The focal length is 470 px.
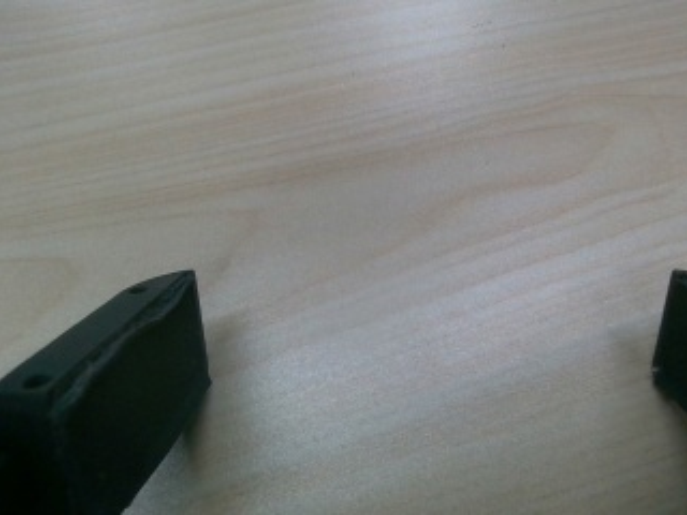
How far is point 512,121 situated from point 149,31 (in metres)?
0.118

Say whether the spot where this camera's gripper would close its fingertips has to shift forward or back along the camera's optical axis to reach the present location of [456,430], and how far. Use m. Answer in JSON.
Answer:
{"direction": "back", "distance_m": 0.020}

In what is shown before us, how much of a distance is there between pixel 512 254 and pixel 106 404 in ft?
0.285

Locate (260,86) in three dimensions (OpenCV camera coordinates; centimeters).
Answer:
(-2.4, -5.0, 14.0)

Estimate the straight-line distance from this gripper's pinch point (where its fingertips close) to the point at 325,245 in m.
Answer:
0.026

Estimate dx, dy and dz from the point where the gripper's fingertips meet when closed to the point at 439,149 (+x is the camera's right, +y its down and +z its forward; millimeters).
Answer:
(7, -37, 13)

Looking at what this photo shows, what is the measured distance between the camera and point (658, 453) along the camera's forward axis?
8.7 cm

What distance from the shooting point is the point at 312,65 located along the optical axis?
5.61 inches

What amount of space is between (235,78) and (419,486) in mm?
121

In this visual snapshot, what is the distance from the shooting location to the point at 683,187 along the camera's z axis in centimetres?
11.3

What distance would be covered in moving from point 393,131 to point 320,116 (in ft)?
0.070

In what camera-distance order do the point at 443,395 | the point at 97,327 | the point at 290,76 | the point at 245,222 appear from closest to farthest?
the point at 97,327 < the point at 443,395 < the point at 245,222 < the point at 290,76

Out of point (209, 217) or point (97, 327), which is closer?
point (97, 327)

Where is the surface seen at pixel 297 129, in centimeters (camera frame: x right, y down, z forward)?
(-1.3, -3.6, 13.1)

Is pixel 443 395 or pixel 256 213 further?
pixel 256 213

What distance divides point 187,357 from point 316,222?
49 mm

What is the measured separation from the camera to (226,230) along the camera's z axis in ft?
0.388

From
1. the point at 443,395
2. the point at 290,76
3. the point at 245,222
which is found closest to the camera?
the point at 443,395

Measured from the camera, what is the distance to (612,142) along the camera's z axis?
0.121 m

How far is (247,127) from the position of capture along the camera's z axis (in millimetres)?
133

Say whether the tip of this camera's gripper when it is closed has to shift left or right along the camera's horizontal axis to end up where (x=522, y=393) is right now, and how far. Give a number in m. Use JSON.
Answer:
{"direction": "right", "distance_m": 0.018}

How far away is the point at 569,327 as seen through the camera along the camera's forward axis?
10.0cm

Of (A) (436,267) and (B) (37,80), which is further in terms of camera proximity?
(B) (37,80)

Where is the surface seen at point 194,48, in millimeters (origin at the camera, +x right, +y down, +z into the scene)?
(-46, -65, 149)

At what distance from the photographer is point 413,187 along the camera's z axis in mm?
120

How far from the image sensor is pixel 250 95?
0.138m

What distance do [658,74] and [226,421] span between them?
0.151 m
